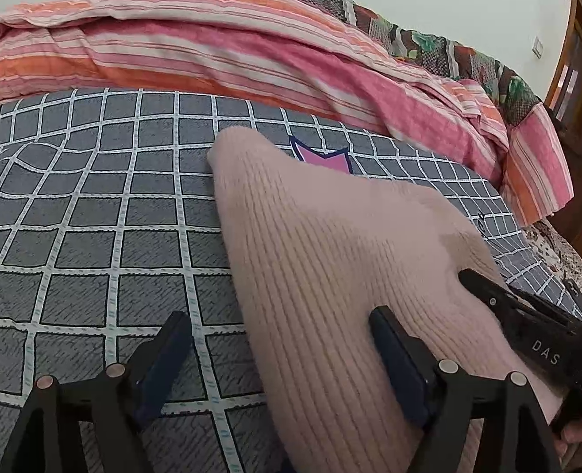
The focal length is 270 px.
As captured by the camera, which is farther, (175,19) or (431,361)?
(175,19)

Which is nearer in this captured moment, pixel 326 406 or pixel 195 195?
pixel 326 406

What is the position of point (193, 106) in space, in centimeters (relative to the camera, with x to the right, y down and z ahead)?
(-10.5, -14.2, 25.8)

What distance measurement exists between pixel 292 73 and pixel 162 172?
0.231 meters

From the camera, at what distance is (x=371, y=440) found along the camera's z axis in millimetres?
70

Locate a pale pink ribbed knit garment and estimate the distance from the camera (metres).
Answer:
(349, 270), 0.128 metres

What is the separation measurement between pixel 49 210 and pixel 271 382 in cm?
18.6

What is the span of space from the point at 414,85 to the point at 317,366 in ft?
1.573

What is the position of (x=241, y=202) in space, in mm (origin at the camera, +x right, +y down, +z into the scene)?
(-29, -20, 156)

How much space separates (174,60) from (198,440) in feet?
1.265

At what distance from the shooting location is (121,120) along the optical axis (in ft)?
0.734

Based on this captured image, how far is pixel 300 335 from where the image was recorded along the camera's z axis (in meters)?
0.100

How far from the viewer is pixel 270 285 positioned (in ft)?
0.382

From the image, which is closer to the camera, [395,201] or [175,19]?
[395,201]

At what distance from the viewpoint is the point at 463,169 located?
0.410 metres

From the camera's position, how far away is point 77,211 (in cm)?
14.6

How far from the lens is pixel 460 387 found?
0.062 metres

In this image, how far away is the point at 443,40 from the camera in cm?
44.4
